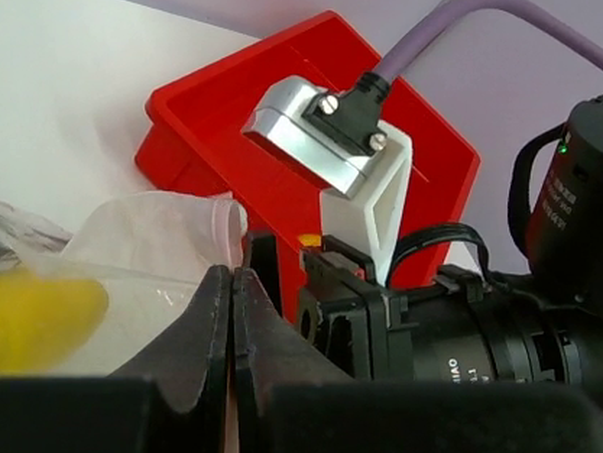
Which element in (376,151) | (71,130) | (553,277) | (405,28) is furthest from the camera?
(405,28)

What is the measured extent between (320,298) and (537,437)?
0.138 metres

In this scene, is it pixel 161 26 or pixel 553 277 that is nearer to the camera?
pixel 553 277

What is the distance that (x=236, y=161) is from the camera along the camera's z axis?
23.04 inches

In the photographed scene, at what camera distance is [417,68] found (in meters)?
0.945

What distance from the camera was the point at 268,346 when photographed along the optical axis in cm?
9.2

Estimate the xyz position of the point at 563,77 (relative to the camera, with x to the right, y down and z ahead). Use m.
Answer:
(0.350, -0.201, 0.787)

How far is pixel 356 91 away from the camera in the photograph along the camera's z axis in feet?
0.583

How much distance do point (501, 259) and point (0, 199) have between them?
0.680m

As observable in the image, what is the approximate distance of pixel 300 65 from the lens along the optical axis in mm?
776

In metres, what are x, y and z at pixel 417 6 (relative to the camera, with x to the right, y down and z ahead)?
(0.173, -0.331, 0.859)

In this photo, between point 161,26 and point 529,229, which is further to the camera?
point 161,26

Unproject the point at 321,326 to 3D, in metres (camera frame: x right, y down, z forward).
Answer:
(0.005, 0.027, 0.153)

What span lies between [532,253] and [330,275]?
0.081 metres

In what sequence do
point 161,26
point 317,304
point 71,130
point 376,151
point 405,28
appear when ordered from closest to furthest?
point 317,304 → point 376,151 → point 71,130 → point 161,26 → point 405,28

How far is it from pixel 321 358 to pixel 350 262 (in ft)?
0.347

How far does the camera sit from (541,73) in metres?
0.805

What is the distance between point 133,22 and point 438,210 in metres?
0.416

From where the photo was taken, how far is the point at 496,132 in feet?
2.794

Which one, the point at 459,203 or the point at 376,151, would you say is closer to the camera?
the point at 376,151

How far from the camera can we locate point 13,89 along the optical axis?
0.451m

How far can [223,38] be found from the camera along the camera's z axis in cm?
70.7

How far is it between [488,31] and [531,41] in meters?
0.071
